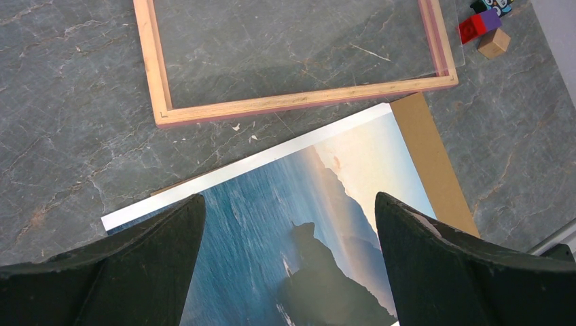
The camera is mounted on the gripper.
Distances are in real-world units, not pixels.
Operator: need distance point 392,123 to point 263,115
Robot: 7.5 inches.
Operator: Point 123,305 from point 238,187, distance?
Robot: 11.2 inches.
Operator: how about point 392,123, is it farther than 10 inches from the camera
Answer yes or no.
Robot: Yes.
Operator: Of point 531,120 and point 263,115, which sits deeper in the scene?
Robot: Point 531,120.
Operator: Which one is more distant from the lens: point 123,305 or point 34,70?
Robot: Point 34,70.
Operator: What's the range from the camera to point 238,187?
Robot: 14.1 inches.
Operator: What depth would a depth sensor at the camera report for point 243,274?
Robot: 13.8 inches.
Operator: Using depth, how far is point 34,70 from point 243,274?
Robot: 12.8 inches.
